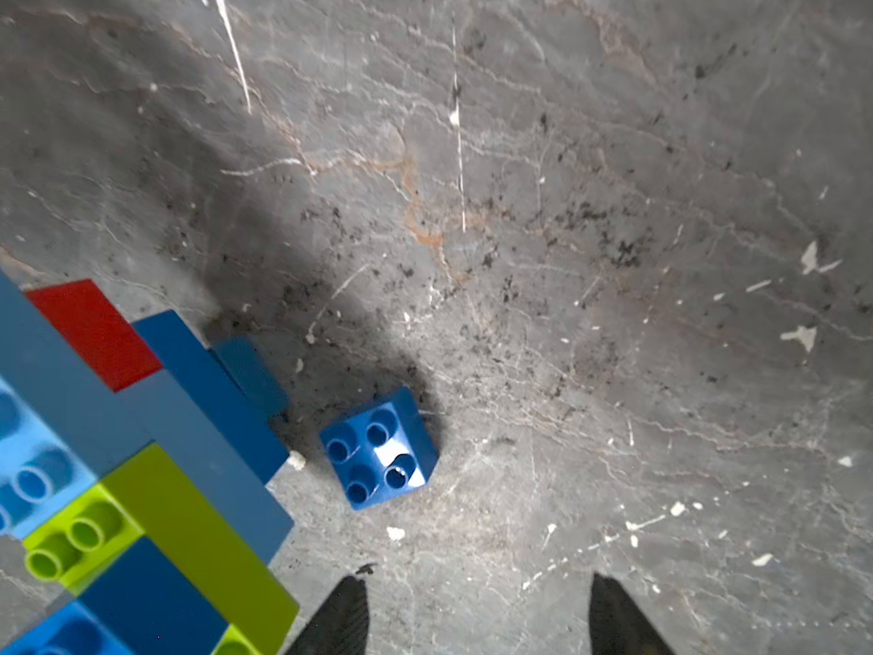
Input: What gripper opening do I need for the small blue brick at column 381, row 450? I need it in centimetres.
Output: I'd say 3.6 centimeters.
